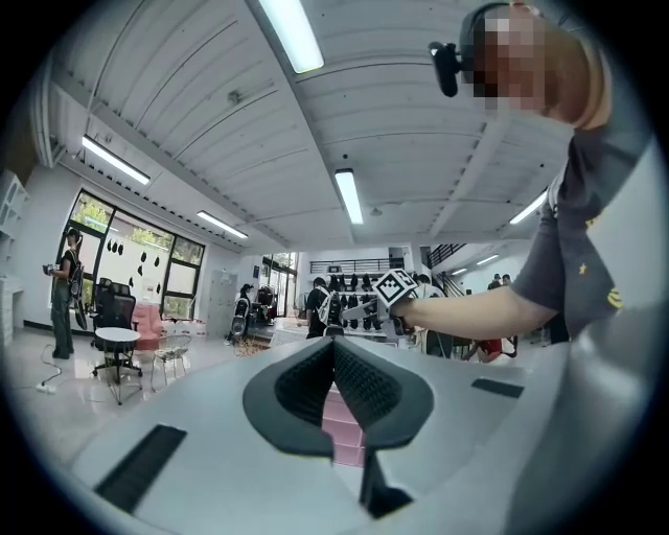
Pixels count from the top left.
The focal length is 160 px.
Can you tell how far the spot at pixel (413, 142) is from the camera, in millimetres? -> 1389mm
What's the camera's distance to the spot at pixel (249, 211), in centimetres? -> 287.9cm
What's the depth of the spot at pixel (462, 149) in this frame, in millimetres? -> 1309mm
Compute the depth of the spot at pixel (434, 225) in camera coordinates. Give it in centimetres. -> 308.6cm
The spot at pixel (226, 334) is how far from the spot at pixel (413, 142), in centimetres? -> 555.1cm
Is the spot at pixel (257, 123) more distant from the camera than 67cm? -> Yes
